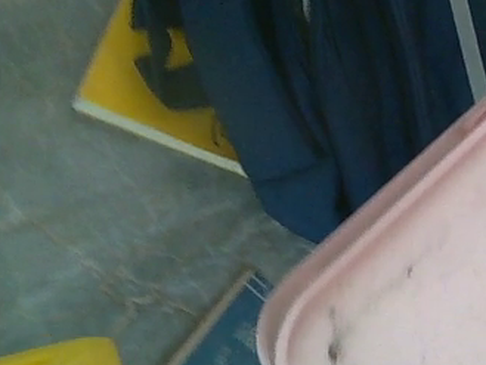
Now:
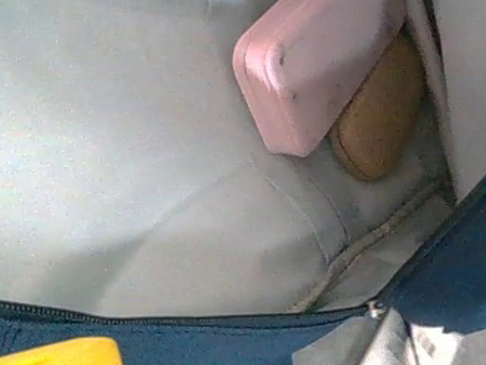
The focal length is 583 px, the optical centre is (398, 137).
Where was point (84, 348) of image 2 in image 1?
on the gripper
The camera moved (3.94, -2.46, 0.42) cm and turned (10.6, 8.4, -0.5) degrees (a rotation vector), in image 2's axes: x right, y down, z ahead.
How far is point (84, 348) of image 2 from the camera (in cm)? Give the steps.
Match in image 1: it moves with the camera, so can't triangulate
Depth by eye ~ 8.6 cm
